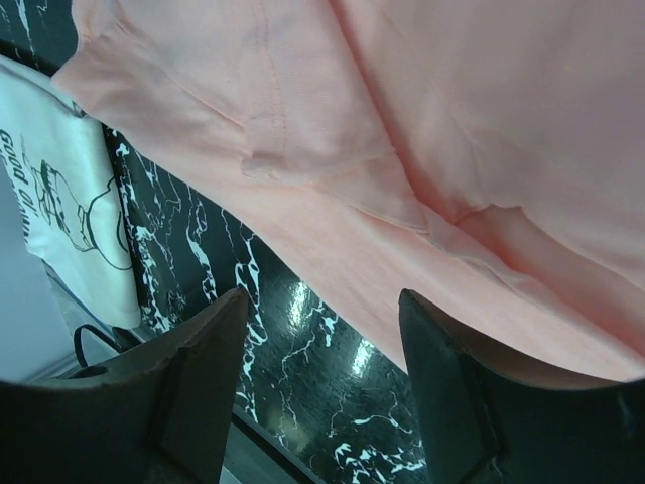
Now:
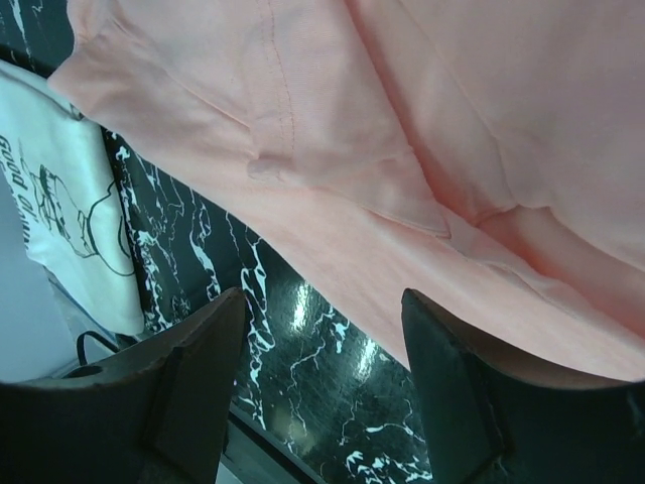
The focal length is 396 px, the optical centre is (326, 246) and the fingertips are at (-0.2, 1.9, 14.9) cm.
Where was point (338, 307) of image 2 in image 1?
[327, 301]
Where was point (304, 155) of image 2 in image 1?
[295, 154]
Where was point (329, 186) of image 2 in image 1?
[317, 183]
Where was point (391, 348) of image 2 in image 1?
[377, 341]
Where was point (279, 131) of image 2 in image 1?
[272, 131]
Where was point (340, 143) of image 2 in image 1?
[328, 143]
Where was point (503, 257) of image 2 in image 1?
[478, 253]
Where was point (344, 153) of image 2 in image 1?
[331, 153]
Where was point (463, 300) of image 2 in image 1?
[443, 295]
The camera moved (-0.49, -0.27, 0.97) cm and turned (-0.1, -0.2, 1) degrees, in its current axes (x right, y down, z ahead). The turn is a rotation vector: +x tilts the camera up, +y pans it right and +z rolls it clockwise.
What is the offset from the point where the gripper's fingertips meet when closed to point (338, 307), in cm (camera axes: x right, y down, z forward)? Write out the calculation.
In image 1: (327, 301)
Lens distortion: small, but the point shifts too little to triangulate reliably
Estimated depth ≈ 21.5 cm
Right of the camera = (x - centre x) · depth / focal length = (338 - 326) · 21.5 / 396 = 0.7 cm
Down from the camera = (y - centre y) · depth / focal length = (307 - 246) · 21.5 / 396 = 3.3 cm
From the fingertips = (right, down, depth) - fingertips = (0.7, 3.3, 21.5) - (-0.2, 1.9, 14.9) = (0.9, 1.4, 6.6) cm
If I closed now, would that point be between the fingertips? no
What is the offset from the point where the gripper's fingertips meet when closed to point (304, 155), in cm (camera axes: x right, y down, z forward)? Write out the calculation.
In image 1: (295, 154)
Lens distortion: small
Corrected for the turn = (295, 154) rotated by (0.1, 0.2, -1) degrees = (295, 154)
Shift in x = 295 - 304 = -9 px, too small to triangulate
Estimated depth ≈ 17.5 cm
Right of the camera = (x - centre x) · depth / focal length = (304 - 326) · 17.5 / 396 = -1.0 cm
Down from the camera = (y - centre y) · depth / focal length = (155 - 246) · 17.5 / 396 = -4.0 cm
From the fingertips = (right, down, depth) - fingertips = (-1.0, -4.0, 17.5) - (-0.2, 1.9, 14.9) = (-0.8, -5.9, 2.6) cm
If I closed now, would that point be between the fingertips? no
